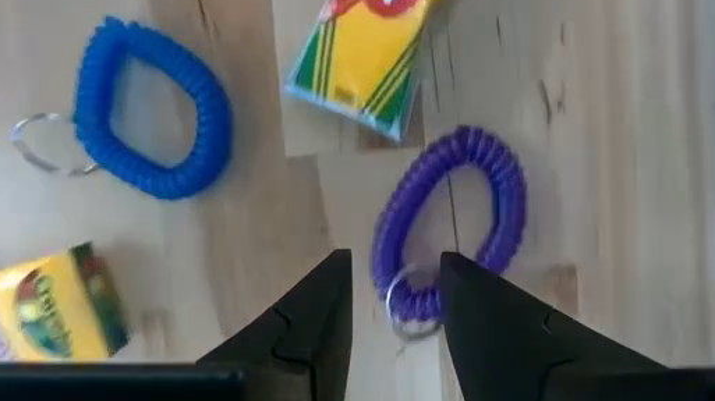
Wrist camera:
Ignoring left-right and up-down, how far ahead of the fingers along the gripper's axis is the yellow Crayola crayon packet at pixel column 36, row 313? The yellow Crayola crayon packet at pixel column 36, row 313 is 0.9 in ahead.
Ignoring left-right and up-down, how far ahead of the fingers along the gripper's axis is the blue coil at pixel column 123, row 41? The blue coil at pixel column 123, row 41 is 2.0 in ahead.
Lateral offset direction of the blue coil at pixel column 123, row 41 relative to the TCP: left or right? Should be left.
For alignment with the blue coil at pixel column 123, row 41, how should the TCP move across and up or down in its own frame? In the gripper frame, pointing the fingers straight at the blue coil at pixel column 123, row 41 calls for a shift of 3.2 in left and 2.1 in up.
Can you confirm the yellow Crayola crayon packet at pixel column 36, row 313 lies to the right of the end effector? no
